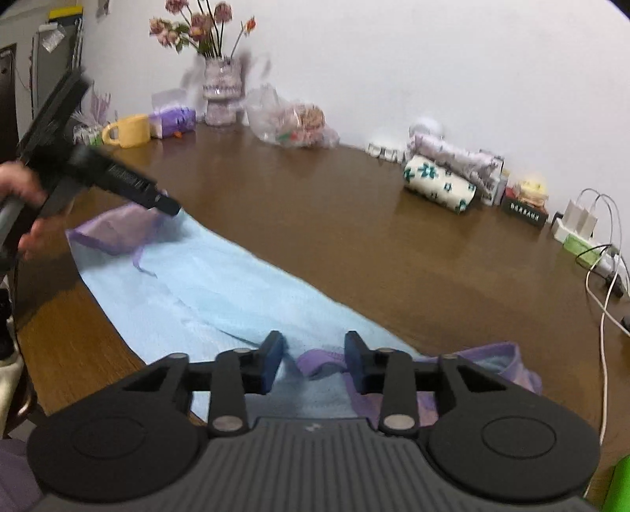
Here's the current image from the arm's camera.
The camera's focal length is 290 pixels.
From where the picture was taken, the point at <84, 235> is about 26.2 cm away.
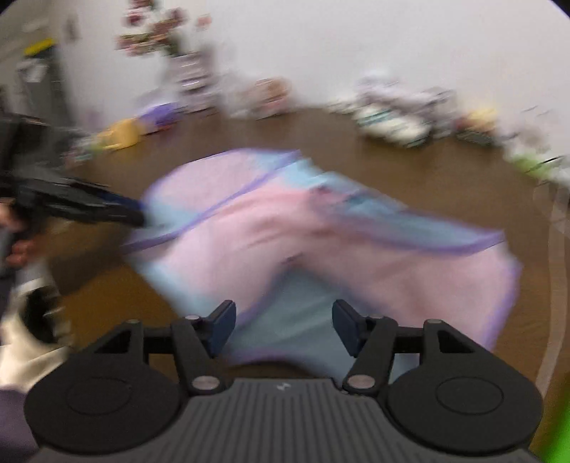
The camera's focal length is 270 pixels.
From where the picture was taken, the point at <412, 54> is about 48.4 cm away.
